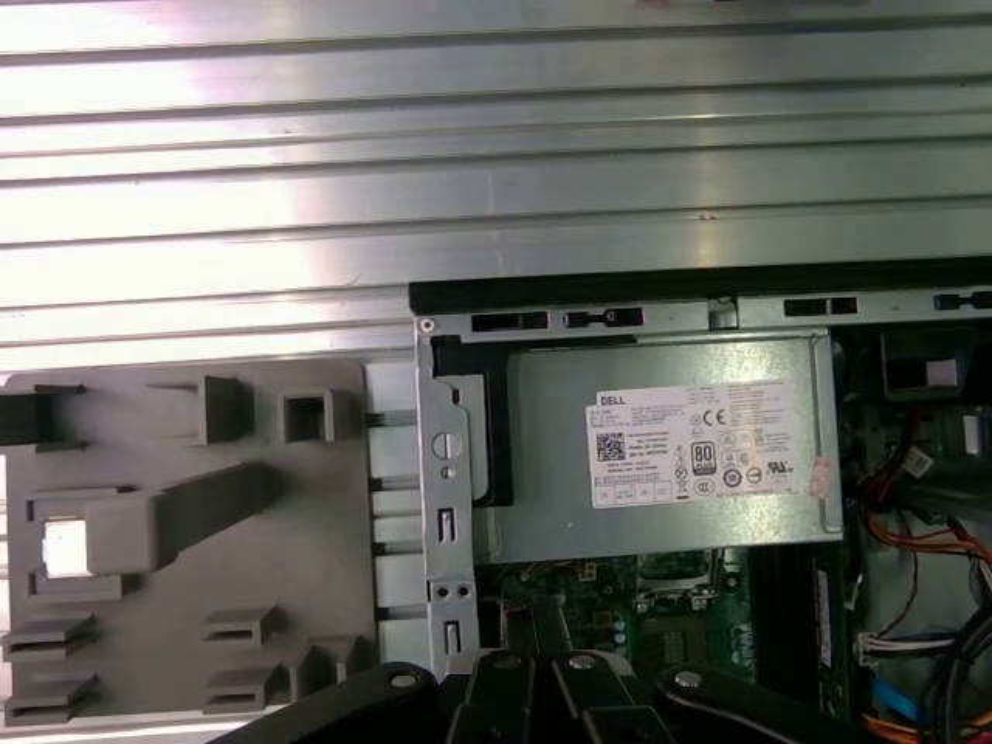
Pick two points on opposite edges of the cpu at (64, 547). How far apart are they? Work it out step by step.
True size ≈ 3.4 cm
Edges: (61, 520), (68, 577)
Size in the image = √((68 − 61)² + (577 − 520)²) = 57 px
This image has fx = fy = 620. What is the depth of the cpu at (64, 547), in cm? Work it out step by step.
Depth = focal length × true size / size in the image = 620 × 3.4 / 57 = 37.0 cm
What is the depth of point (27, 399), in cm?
35.8
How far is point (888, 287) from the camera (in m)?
0.219
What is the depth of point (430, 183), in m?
0.388
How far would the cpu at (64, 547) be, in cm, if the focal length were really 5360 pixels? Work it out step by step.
Depth = focal length × true size / size in the image = 5360 × 3.4 / 57 = 319.7 cm
